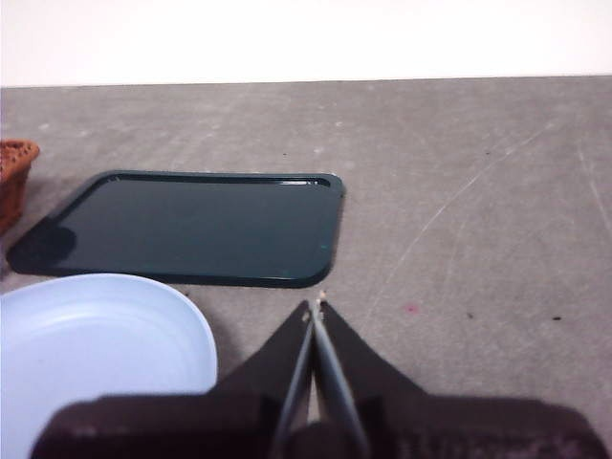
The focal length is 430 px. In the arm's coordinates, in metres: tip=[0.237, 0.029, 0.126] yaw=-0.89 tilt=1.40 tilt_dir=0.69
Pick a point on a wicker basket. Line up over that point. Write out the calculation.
Wicker basket: at (20, 152)
Where the gripper would land: below the image
Gap right in the image ≈ -0.263 m
Gap up in the image ≈ 0.272 m
Image right, in the arm's axes = (cos(yaw), sin(yaw)) = (cos(-0.89), sin(-0.89)) = (0.629, -0.777)
Image up, in the arm's axes = (-sin(yaw), cos(yaw)) = (0.777, 0.629)
Move = gap right × image right + gap up × image up = -0.263 × (0.629, -0.777) + 0.272 × (0.777, 0.629) = (0.046, 0.375) m
New position = tip + move = (0.237, 0.029) + (0.046, 0.375) = (0.283, 0.404) m
Distance to move = √(0.046² + 0.375²) = 0.378 m
Lined up before moving (within 0.02 m)? 0.378 ≥ 0.02, so no
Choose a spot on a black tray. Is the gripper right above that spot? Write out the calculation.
Black tray: at (166, 227)
Where the gripper would land: below the image
Gap right in the image ≈ -0.132 m
Gap up in the image ≈ 0.232 m
Image right, in the arm's axes = (cos(yaw), sin(yaw)) = (cos(-0.89), sin(-0.89)) = (0.629, -0.777)
Image up, in the arm's axes = (-sin(yaw), cos(yaw)) = (0.777, 0.629)
Move = gap right × image right + gap up × image up = -0.132 × (0.629, -0.777) + 0.232 × (0.777, 0.629) = (0.097, 0.248) m
New position = tip + move = (0.237, 0.029) + (0.097, 0.248) = (0.334, 0.277) m
Distance to move = √(0.097² + 0.248²) = 0.266 m
Lined up (within 0.02 m)? 0.266 ≥ 0.02, so no
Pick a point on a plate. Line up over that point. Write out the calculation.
Plate: at (86, 337)
Where the gripper would land: below the image
Gap right in the image ≈ -0.156 m
Gap up in the image ≈ 0.119 m
Image right, in the arm's axes = (cos(yaw), sin(yaw)) = (cos(-0.89), sin(-0.89)) = (0.629, -0.777)
Image up, in the arm's axes = (-sin(yaw), cos(yaw)) = (0.777, 0.629)
Move = gap right × image right + gap up × image up = -0.156 × (0.629, -0.777) + 0.119 × (0.777, 0.629) = (-0.006, 0.196) m
New position = tip + move = (0.237, 0.029) + (-0.006, 0.196) = (0.231, 0.225) m
Distance to move = √((-0.006)² + 0.196²) = 0.196 m
Lined up before moving (within 0.02 m)? 0.196 ≥ 0.02, so no
